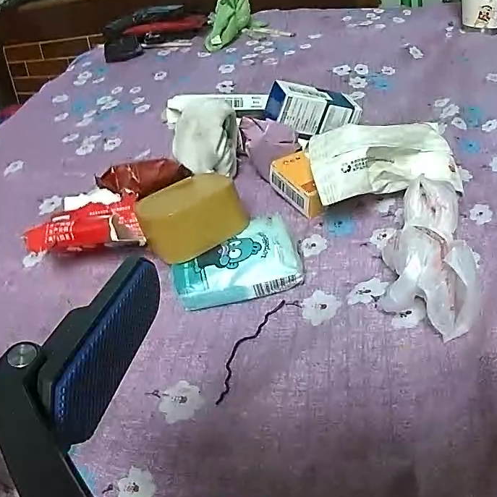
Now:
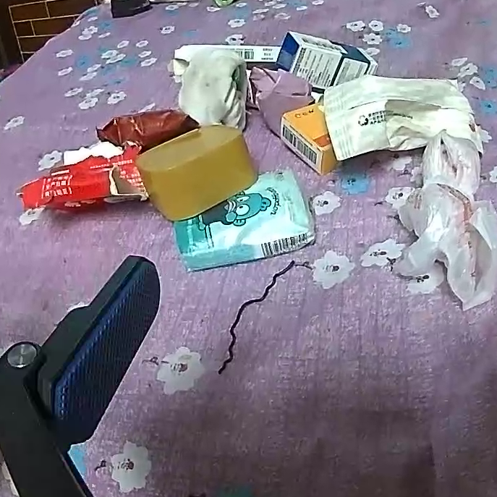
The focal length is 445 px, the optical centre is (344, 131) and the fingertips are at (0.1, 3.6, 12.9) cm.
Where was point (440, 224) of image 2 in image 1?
[418, 264]
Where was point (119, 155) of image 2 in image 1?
[117, 201]
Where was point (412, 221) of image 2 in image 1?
[393, 261]
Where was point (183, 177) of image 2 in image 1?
[179, 223]
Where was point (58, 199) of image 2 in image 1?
[60, 243]
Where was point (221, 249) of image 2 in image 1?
[215, 290]
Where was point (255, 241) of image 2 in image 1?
[248, 282]
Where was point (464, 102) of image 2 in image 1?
[444, 144]
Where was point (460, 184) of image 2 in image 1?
[439, 225]
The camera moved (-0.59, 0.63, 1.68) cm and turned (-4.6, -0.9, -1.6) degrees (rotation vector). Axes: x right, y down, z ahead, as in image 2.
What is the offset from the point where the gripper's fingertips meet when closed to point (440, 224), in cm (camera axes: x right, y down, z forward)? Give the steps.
Match in image 1: (418, 264)
Lens distortion: small
Without the rotation = (418, 264) rotated by (4.6, 0.9, 1.6) degrees = (420, 228)
Shift in x = 420 − 440 = -20 px
Pixels from centre = 420 − 344 = 76 px
Depth = (focal length × move right − pixels from centre × move ahead) ÷ shift = (445 × (-0.59) − 76 × 1.68) ÷ (-20) = (-262.55 − 127.68) ÷ (-20) = -390.23 ÷ (-20) = 19.5 cm
Right of the camera ≈ 4.4 cm
Down from the camera ≈ 4.2 cm
Offset = (right, down, depth) − fingertips = (4.4, 4.2, 19.5) − (0.1, 3.6, 12.9) = (4.3, 0.6, 6.6) cm
Between the fingers? no
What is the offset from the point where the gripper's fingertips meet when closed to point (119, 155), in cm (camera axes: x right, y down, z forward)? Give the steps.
Match in image 1: (117, 201)
Lens distortion: too large to triangulate
Depth by eye ≈ 27.2 cm
Right of the camera ≈ -15.1 cm
Down from the camera ≈ 1.6 cm
Offset = (right, down, depth) − fingertips = (-15.1, 1.6, 27.2) − (0.1, 3.6, 12.9) = (-15.2, -2.0, 14.3) cm
Between the fingers? no
